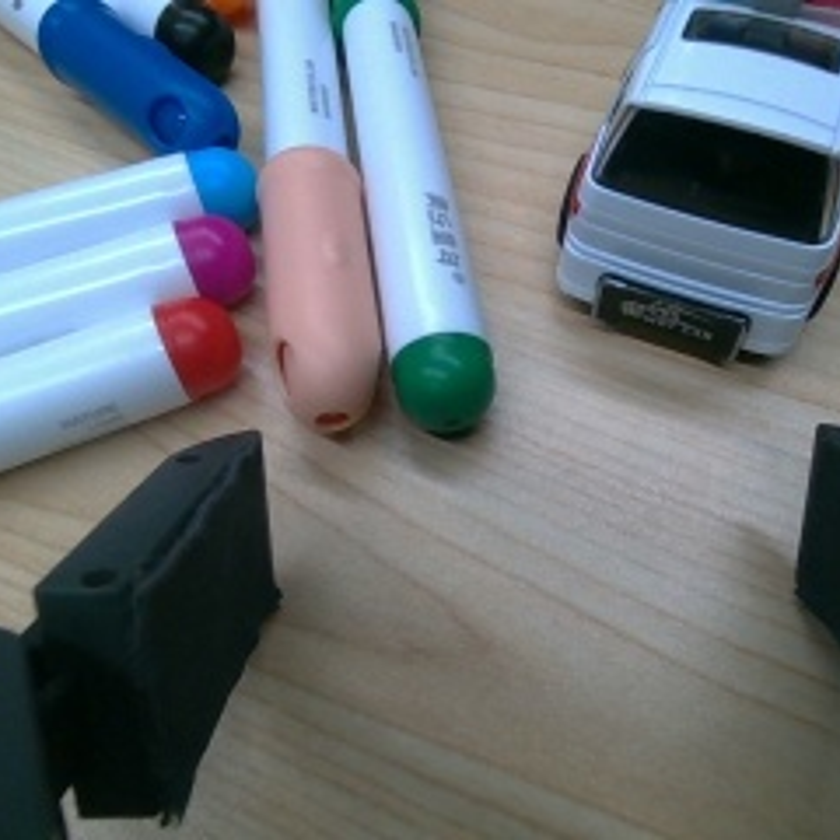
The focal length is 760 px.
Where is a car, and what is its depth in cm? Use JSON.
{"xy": [701, 236], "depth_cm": 10.9}
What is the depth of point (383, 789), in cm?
9.4
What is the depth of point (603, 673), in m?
0.10
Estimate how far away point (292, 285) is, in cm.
11.0
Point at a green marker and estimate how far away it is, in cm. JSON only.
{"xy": [439, 348], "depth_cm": 10.5}
